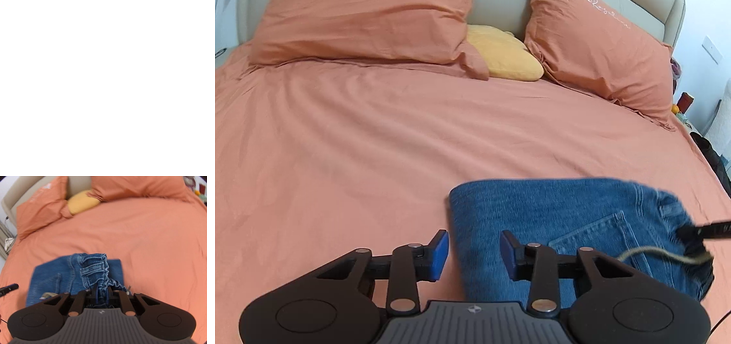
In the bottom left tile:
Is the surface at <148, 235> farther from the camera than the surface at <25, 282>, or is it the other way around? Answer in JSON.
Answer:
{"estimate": "surface at <25, 282>"}
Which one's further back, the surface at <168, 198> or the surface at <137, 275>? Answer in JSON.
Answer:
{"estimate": "surface at <168, 198>"}
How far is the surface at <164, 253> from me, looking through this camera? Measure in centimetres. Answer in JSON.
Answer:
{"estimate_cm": 23.4}
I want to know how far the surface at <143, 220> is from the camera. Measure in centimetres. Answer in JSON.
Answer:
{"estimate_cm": 32.2}
